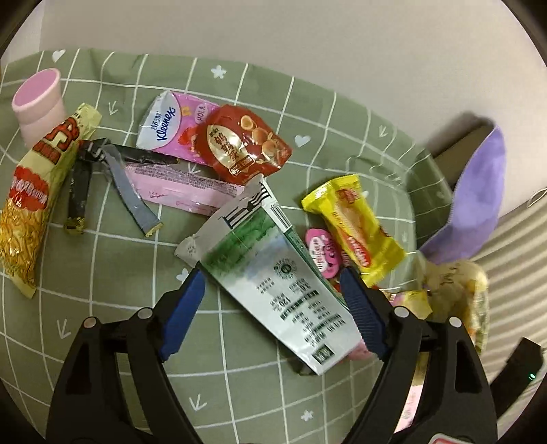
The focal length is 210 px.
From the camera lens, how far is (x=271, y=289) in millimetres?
137

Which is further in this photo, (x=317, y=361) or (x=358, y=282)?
(x=317, y=361)

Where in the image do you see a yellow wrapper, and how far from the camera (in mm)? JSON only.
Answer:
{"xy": [356, 225], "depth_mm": 224}

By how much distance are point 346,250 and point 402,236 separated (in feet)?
0.424

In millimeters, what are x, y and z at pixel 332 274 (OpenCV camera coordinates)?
(62, 55, 201)

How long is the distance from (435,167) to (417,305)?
0.220m

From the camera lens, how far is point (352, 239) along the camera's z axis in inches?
8.55

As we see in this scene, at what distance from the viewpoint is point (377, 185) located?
24.8 cm

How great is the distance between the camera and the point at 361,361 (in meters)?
0.195

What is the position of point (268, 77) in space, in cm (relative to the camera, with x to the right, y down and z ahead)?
(-0.3, -14.1, 17.1)

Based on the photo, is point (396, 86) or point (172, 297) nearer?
point (172, 297)

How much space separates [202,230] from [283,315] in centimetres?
8.5

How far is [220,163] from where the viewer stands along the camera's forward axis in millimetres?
170

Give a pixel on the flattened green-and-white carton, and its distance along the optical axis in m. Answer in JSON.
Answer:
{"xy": [274, 270], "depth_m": 0.138}

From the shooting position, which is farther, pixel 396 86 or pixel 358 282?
pixel 396 86

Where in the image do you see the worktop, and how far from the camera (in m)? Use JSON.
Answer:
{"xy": [113, 260], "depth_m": 0.117}

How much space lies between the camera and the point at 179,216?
0.159 metres

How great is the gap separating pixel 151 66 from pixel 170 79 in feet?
0.083

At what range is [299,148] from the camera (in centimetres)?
20.9

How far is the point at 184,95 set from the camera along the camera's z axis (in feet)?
0.497
